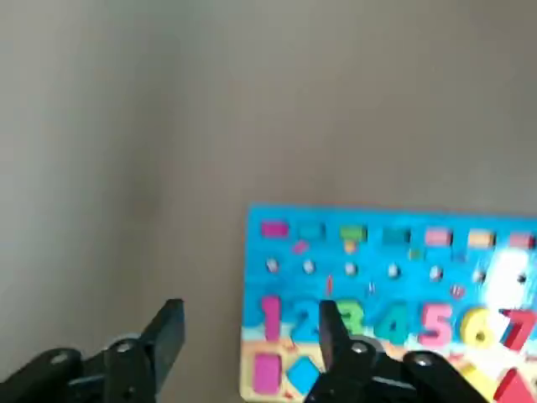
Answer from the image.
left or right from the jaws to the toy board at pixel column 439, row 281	right
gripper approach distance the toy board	13 centimeters
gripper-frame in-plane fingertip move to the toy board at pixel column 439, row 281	right by 16 centimeters / down by 3 centimeters
